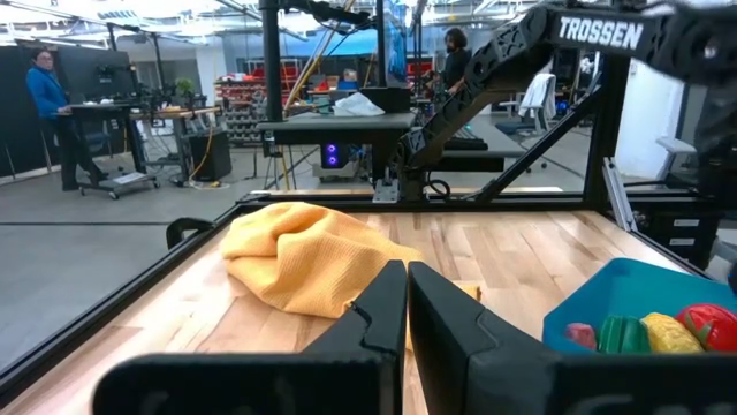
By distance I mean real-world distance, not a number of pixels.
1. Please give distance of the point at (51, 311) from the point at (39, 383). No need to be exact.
82 inches
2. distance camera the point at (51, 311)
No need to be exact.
75 inches
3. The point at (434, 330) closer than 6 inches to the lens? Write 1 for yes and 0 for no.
1
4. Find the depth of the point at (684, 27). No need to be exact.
12 inches
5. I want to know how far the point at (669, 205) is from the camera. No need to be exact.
30 inches
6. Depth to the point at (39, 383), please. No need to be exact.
14 inches
